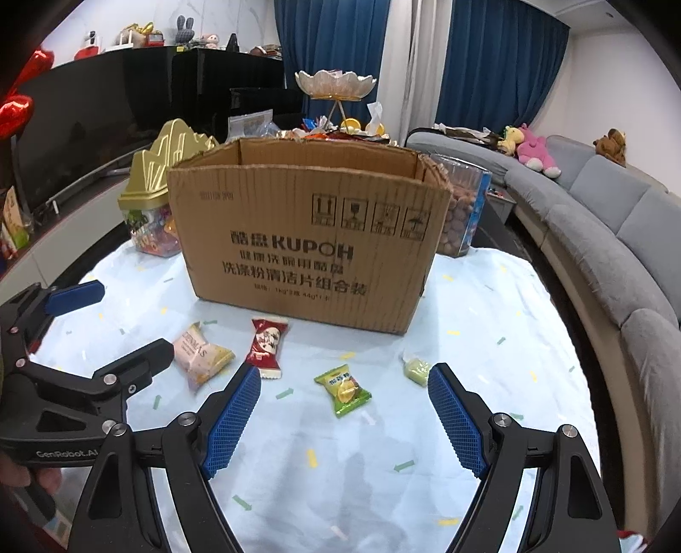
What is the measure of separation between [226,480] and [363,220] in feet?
0.695

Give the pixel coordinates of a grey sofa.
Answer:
(617, 237)

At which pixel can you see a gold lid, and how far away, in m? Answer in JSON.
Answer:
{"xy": [157, 199], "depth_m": 0.262}

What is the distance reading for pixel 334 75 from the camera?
41.9cm

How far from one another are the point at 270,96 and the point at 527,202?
1.978 m

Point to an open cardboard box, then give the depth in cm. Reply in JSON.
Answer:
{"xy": [311, 241], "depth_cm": 19.5}

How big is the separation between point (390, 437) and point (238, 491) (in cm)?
12.1

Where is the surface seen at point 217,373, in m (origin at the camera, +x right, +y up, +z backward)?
(-0.112, -0.071, -0.203)

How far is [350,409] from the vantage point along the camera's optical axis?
189 mm

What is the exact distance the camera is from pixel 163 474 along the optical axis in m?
0.126

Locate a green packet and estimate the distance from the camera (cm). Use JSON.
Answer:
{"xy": [343, 389], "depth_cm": 19.1}

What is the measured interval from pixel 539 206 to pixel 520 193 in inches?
10.18

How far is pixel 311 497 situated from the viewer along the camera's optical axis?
137 millimetres

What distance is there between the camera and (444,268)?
0.346 m

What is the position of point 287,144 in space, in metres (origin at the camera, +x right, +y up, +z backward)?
(-0.068, 0.178, -0.275)

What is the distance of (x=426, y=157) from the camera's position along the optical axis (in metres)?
0.249

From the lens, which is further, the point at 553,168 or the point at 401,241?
the point at 553,168

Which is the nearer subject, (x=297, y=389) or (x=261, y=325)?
(x=297, y=389)

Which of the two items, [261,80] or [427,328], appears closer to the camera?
[427,328]

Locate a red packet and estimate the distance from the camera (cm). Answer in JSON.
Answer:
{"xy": [267, 339], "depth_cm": 21.7}

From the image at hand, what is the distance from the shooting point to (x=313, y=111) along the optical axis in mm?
2107

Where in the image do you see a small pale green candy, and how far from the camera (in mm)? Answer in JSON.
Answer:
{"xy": [415, 367], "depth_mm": 217}

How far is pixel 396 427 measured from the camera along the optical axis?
0.602 ft
